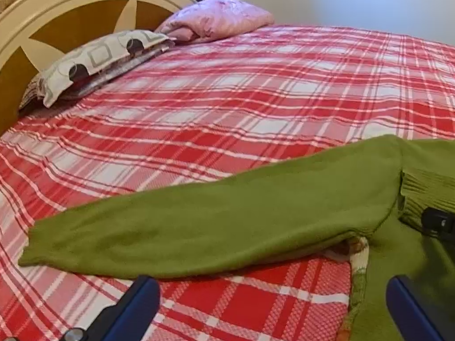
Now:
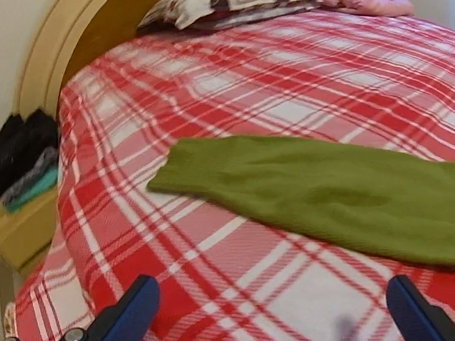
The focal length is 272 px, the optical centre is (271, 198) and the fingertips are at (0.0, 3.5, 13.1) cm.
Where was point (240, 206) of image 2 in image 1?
[62, 264]
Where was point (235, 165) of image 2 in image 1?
[63, 234]
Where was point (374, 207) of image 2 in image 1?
[146, 241]
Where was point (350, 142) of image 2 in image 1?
[145, 188]
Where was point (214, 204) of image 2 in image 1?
[50, 267]
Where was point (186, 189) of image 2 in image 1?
[36, 260]
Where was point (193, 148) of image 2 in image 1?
[41, 226]
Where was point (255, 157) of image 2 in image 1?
[75, 224]
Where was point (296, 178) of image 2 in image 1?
[96, 233]
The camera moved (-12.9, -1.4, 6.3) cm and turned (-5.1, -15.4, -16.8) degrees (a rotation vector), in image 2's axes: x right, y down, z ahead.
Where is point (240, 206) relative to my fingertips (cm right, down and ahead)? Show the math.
In image 1: (62, 264)
Lens distortion: too large to triangulate
Estimated depth ≈ 19.2 cm
Right of the camera = (x - centre x) · depth / focal length = (240 - 271) · 19.2 / 272 = -2.2 cm
Down from the camera = (y - centre y) · depth / focal length = (206 - 198) · 19.2 / 272 = 0.6 cm
From the fingertips = (right, down, depth) - fingertips = (-2.2, 0.6, 19.2) - (0.0, 3.5, 13.1) = (-2.2, -2.9, 6.1) cm
Would the fingertips close on that exact spot? no
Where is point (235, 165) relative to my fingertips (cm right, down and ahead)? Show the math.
In image 1: (63, 234)
Lens distortion: too large to triangulate
Estimated depth ≈ 22.2 cm
Right of the camera = (x - centre x) · depth / focal length = (235 - 271) · 22.2 / 272 = -2.9 cm
Down from the camera = (y - centre y) · depth / focal length = (165 - 198) · 22.2 / 272 = -2.7 cm
From the fingertips = (right, down, depth) - fingertips = (-2.9, -2.7, 22.2) - (0.0, 3.5, 13.1) = (-2.9, -6.2, 9.1) cm
Would the fingertips close on that exact spot? no
